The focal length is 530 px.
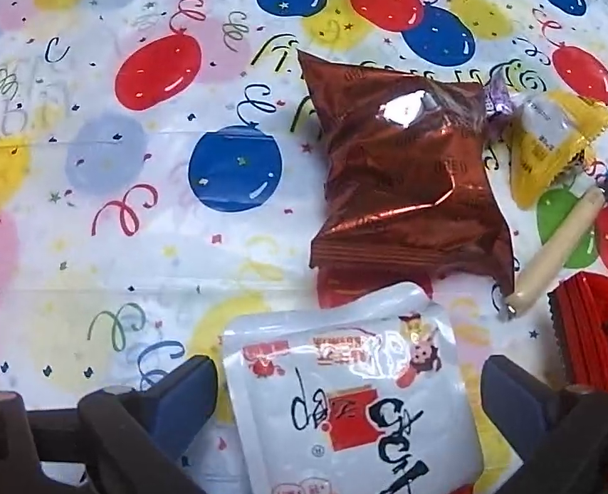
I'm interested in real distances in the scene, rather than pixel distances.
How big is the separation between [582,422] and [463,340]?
0.105 m

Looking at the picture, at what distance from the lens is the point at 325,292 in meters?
0.192

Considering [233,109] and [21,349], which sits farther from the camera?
[233,109]

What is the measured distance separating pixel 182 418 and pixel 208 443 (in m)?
0.045

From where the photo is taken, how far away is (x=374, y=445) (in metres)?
0.143

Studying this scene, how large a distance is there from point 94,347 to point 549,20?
0.306 meters

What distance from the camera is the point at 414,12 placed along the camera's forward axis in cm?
27.4

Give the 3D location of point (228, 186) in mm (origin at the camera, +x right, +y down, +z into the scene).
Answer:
(-30, -24, 209)

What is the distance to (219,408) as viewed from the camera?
0.171m

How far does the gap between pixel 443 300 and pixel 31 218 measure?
0.167 metres

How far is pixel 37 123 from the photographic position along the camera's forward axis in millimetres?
221

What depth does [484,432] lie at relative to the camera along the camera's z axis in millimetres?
171

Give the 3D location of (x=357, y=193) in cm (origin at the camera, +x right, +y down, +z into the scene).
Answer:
(1.8, -1.8, 17.7)

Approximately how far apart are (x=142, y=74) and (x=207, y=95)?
1.45 inches

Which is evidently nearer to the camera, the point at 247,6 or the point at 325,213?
the point at 325,213

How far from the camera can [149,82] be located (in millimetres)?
233

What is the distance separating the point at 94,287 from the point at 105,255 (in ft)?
0.043

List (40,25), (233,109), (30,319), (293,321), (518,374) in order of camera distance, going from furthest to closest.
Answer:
1. (40,25)
2. (233,109)
3. (30,319)
4. (293,321)
5. (518,374)

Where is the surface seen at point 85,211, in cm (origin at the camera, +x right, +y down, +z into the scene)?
(-8.8, -1.4, 20.1)

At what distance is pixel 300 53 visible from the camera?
0.200m

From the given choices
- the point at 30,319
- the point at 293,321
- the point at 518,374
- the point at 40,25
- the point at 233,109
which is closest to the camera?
the point at 518,374

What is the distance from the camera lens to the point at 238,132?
222 mm

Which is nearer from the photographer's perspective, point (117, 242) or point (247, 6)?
point (117, 242)
